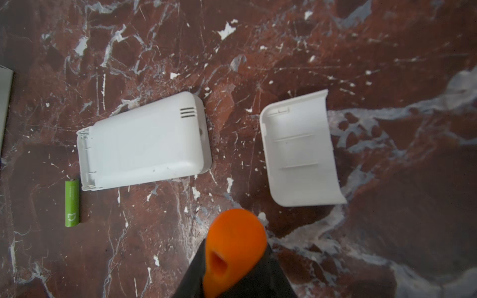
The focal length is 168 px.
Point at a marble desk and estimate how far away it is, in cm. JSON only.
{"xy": [361, 51], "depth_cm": 9.1}
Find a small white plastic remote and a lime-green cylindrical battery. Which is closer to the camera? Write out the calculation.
Small white plastic remote: pixel (144, 140), depth ≈ 11.9 cm
Lime-green cylindrical battery: pixel (71, 204), depth ≈ 16.4 cm
Depths: 11.9 < 16.4
Closer: small white plastic remote
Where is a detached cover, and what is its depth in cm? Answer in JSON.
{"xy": [299, 149], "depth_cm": 9.9}
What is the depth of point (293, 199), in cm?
9.5
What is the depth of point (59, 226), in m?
0.18
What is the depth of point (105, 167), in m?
0.13
